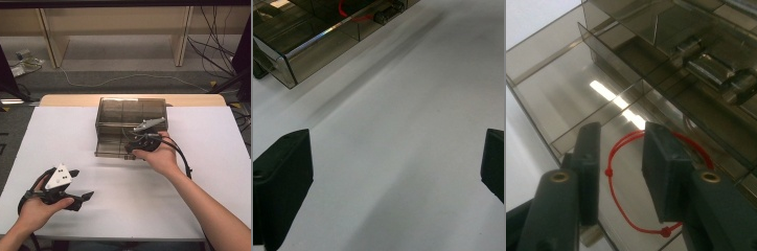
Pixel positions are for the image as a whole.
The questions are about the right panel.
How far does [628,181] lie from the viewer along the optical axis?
0.517ft

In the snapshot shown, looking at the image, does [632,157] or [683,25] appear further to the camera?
[632,157]

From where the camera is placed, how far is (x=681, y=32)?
0.332ft

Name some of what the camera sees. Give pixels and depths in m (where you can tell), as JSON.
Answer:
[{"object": "drawer", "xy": [553, 89], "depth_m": 0.200}, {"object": "red string bracelet", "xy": [607, 172]}]

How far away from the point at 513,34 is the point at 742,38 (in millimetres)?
244

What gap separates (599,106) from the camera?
7.48 inches

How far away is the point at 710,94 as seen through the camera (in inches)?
7.36

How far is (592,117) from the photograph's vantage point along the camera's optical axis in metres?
0.184

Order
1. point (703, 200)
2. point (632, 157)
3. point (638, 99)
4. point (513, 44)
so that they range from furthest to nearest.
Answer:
point (513, 44) → point (638, 99) → point (632, 157) → point (703, 200)

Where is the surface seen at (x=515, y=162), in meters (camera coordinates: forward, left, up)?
(0.163, 0.088, -0.029)

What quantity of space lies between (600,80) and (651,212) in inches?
4.71

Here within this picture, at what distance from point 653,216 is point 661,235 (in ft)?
0.038

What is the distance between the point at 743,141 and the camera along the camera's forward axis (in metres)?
0.167

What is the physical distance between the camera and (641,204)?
0.150 m

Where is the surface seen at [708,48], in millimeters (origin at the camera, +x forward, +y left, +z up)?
(94, -30, 30)

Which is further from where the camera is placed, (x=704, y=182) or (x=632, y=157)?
(x=632, y=157)

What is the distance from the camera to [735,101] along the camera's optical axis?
0.086m

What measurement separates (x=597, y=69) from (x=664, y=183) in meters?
0.159
